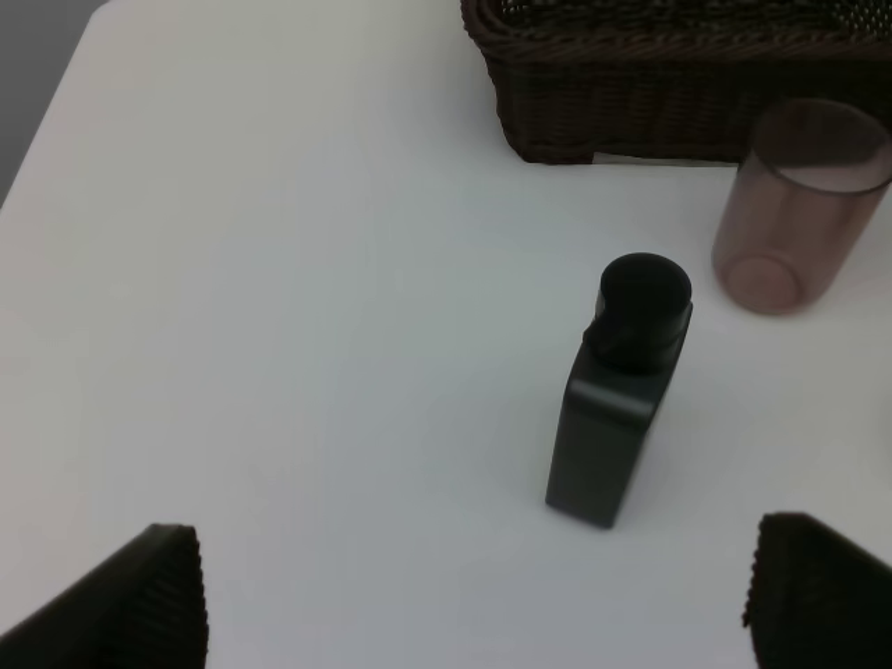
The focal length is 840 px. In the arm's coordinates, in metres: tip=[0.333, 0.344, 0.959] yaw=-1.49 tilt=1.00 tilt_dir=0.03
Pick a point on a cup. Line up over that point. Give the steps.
Cup: at (803, 209)
Where the gripper would land: below the picture
Error right in the picture ≈ 0.165 m
Error up in the picture ≈ 0.213 m
Picture right, in the arm's axes = (cos(yaw), sin(yaw)) = (cos(-1.49), sin(-1.49)) = (0.081, -0.997)
Picture up, in the arm's axes = (-sin(yaw), cos(yaw)) = (0.997, 0.081)
Move = error right × picture right + error up × picture up = 0.165 × (0.081, -0.997) + 0.213 × (0.997, 0.081) = (0.226, -0.147) m
Target = tip + move = (0.333, 0.344) + (0.226, -0.147) = (0.559, 0.197) m
Distance to move = √(0.226² + (-0.147)²) = 0.270 m
Lined up before moving (within 0.02 m)? 0.270 ≥ 0.02, so no
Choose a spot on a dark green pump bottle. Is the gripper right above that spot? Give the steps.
Dark green pump bottle: at (620, 390)
Where the gripper would land: below the picture
Error right in the picture ≈ 0.067 m
Error up in the picture ≈ 0.107 m
Picture right, in the arm's axes = (cos(yaw), sin(yaw)) = (cos(-1.49), sin(-1.49)) = (0.081, -0.997)
Picture up, in the arm's axes = (-sin(yaw), cos(yaw)) = (0.997, 0.081)
Move = error right × picture right + error up × picture up = 0.067 × (0.081, -0.997) + 0.107 × (0.997, 0.081) = (0.112, -0.058) m
Target = tip + move = (0.333, 0.344) + (0.112, -0.058) = (0.445, 0.286) m
Distance to move = √(0.112² + (-0.058)²) = 0.126 m
Lined up (within 0.02 m)? 0.126 ≥ 0.02, so no
